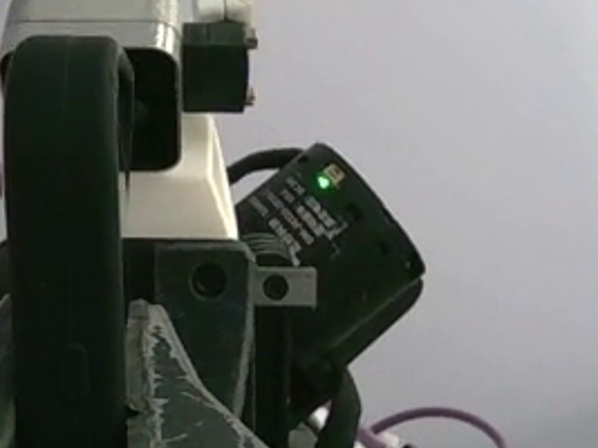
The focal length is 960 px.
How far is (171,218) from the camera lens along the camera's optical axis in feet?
0.77

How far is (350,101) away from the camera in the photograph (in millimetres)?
834

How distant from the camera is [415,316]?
0.85m

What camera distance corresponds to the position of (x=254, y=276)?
218 millimetres

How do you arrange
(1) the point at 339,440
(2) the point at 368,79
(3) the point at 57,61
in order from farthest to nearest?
(2) the point at 368,79, (1) the point at 339,440, (3) the point at 57,61

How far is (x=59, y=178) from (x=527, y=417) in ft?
2.68

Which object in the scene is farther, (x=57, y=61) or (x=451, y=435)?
(x=451, y=435)

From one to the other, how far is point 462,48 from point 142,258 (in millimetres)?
674

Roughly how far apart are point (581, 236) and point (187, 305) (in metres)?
0.71

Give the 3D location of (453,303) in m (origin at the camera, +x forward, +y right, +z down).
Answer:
(0.852, 0.126, 0.066)

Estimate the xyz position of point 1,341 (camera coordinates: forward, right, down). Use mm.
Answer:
(118, -37, 15)

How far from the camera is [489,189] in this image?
855 mm

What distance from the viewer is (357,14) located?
2.735ft

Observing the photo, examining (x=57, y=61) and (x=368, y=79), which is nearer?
(x=57, y=61)

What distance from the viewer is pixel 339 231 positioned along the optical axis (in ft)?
1.01

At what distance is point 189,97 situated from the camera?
22.4 centimetres

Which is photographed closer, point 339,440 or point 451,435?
point 339,440

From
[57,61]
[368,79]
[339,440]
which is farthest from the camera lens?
[368,79]

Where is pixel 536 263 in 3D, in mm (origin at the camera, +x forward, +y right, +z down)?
(863, 196, 31)

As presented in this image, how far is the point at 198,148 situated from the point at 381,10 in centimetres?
62.7

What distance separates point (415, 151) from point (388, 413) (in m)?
0.22

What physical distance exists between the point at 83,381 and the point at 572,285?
81.4 cm

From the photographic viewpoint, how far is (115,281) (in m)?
0.10
